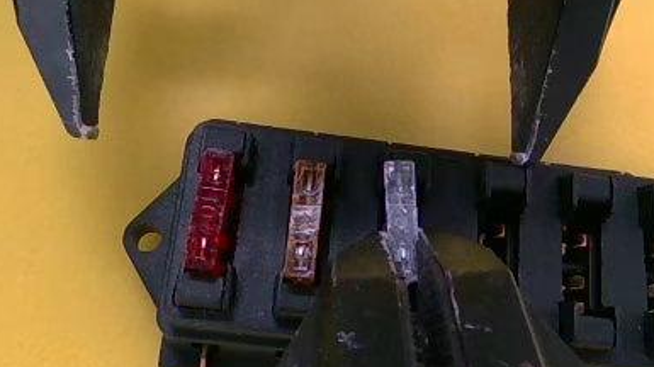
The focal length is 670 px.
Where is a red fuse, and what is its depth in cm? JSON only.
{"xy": [214, 211], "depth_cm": 11.2}
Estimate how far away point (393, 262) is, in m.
0.091
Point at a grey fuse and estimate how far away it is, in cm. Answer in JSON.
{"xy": [398, 189], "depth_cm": 11.1}
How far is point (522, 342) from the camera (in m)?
0.069
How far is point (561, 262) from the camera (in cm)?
12.2
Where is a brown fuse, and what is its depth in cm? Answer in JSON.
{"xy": [306, 218], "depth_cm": 11.4}
